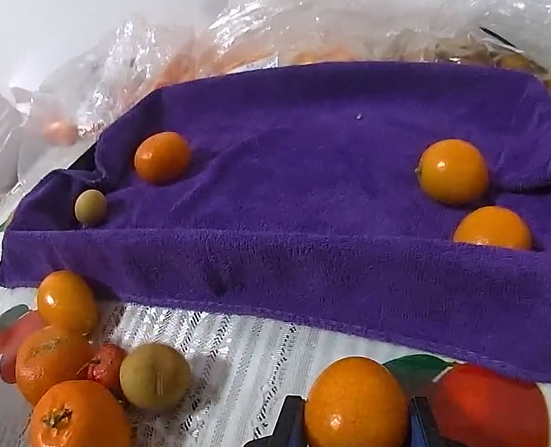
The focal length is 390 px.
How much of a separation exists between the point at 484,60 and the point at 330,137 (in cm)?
15.4

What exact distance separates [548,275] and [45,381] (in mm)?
194

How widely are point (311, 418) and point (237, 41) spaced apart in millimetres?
354

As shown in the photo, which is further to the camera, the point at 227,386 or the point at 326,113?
the point at 326,113

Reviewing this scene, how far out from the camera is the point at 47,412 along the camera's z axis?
0.367 feet

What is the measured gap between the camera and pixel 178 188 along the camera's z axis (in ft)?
0.838

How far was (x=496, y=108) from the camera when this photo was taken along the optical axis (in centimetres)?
23.8

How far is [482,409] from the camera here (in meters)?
0.106

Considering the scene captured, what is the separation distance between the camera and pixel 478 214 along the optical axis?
13.7 centimetres

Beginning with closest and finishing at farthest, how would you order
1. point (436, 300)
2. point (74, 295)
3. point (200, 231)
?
1. point (436, 300)
2. point (200, 231)
3. point (74, 295)

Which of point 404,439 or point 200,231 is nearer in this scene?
point 404,439

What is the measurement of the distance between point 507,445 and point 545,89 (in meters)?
0.229

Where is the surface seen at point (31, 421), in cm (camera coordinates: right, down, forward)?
(-9.7, 6.5, 11.4)

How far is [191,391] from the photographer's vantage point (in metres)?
0.144

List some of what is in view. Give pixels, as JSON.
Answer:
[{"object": "towel", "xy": [322, 230]}]

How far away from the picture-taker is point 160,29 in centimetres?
40.8

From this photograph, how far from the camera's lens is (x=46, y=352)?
0.144 metres

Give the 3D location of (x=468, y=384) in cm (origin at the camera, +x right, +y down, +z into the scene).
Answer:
(6.5, 5.4, 11.5)
